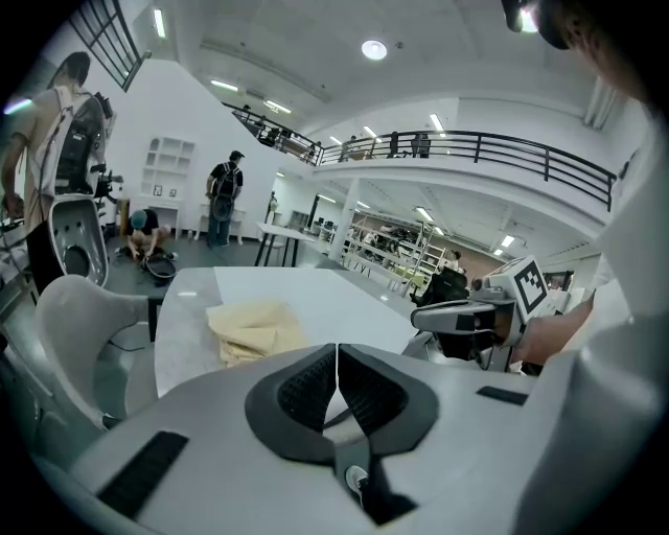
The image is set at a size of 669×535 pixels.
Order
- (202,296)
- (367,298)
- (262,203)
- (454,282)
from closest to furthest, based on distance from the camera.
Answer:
(202,296), (367,298), (454,282), (262,203)

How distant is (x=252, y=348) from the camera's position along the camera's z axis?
11.91 inches

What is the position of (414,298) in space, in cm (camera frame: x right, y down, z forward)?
(169.6, 68.3, 319.5)

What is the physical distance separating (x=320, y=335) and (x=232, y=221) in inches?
142.75

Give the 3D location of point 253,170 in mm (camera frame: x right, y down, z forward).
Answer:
(-1921, -2239, 3103)

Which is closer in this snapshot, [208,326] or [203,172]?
[208,326]

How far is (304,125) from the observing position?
635.8cm

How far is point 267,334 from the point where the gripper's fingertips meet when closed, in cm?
31.2

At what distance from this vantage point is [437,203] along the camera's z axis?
3857mm

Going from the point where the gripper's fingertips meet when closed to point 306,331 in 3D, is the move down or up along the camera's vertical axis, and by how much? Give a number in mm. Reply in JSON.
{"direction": "down", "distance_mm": 144}

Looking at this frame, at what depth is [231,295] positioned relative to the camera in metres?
0.492

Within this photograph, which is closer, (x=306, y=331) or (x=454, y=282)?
(x=306, y=331)

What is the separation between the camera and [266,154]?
3132 mm

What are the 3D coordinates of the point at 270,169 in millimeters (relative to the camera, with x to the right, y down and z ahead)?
(-1621, -2395, 3372)

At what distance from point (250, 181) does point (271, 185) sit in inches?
21.37

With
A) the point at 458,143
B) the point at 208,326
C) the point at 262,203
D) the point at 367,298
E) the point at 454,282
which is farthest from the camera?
the point at 262,203

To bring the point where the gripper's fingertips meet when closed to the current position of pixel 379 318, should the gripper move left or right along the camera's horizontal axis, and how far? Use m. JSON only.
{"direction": "right", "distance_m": 0.189}

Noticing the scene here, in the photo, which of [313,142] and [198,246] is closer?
[198,246]

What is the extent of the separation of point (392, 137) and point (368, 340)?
4.776m

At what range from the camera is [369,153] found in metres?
3.983

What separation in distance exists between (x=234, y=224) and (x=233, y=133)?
2.056 m

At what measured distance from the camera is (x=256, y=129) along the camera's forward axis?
12.913 feet

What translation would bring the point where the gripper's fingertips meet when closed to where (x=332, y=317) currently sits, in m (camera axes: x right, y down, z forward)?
(-0.020, 0.136, 0.468)

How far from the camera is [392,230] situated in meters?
3.391

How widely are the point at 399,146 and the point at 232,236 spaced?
4648 mm

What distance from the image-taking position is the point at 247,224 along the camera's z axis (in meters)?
3.507

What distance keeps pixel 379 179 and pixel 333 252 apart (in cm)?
228.5
